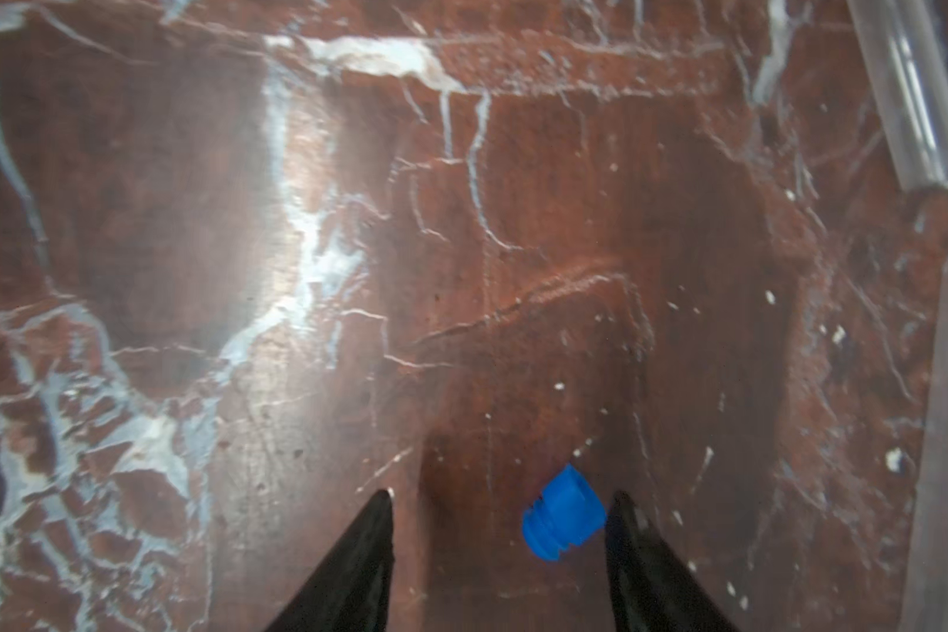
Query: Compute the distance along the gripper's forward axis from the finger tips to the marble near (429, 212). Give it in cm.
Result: 4.8 centimeters forward.
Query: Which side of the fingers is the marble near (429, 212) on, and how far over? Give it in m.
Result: About 0.020 meters left, I think.
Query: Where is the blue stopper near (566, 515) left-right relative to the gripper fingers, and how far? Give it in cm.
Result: About 1.8 centimeters right.
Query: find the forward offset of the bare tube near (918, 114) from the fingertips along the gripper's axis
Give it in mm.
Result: Around 65 millimeters to go.
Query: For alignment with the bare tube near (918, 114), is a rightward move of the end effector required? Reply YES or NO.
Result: YES.
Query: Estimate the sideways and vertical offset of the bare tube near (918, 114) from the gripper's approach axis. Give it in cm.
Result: Shift 12.5 centimeters right and 7.7 centimeters up.
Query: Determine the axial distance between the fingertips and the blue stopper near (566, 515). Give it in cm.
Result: The blue stopper near (566, 515) is 0.7 centimeters ahead.
